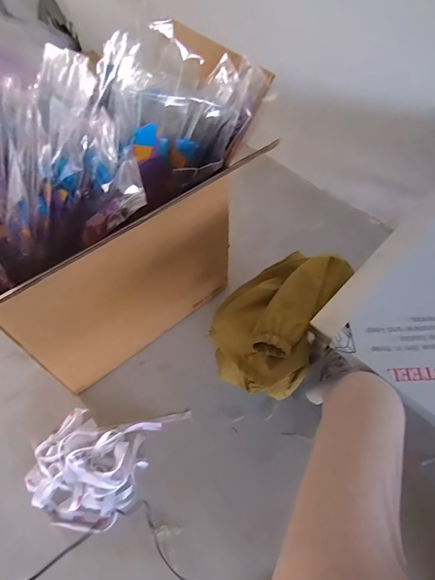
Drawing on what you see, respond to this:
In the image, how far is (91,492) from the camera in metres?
0.885

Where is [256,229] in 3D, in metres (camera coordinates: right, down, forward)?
(0.170, -0.266, 1.589)

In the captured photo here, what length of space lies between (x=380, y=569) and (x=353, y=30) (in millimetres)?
1232

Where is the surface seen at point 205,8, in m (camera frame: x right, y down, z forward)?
(-0.042, -1.020, 1.318)

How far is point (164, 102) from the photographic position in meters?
0.635

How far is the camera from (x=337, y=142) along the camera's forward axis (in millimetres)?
1293

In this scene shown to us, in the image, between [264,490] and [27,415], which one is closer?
[264,490]

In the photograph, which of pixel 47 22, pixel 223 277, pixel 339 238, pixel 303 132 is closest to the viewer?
pixel 223 277

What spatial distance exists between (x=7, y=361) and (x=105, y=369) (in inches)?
12.33

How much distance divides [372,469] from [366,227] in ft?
3.563

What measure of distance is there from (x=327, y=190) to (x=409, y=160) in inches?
14.44

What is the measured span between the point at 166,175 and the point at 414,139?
30.05 inches

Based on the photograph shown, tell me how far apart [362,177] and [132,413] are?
1.103m

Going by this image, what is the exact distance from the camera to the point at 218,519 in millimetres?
898

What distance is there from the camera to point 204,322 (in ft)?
3.682

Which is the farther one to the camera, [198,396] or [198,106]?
[198,396]

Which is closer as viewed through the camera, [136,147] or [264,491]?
[136,147]

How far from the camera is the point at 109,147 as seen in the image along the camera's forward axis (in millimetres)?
589

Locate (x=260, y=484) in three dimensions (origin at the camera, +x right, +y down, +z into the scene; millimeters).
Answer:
(111, 500, 940)

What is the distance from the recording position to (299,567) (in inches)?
16.77

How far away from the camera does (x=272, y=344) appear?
0.701 metres

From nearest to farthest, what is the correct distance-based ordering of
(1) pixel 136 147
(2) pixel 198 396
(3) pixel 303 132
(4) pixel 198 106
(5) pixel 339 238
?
(1) pixel 136 147 < (4) pixel 198 106 < (2) pixel 198 396 < (3) pixel 303 132 < (5) pixel 339 238

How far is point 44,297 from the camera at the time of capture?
2.887 ft
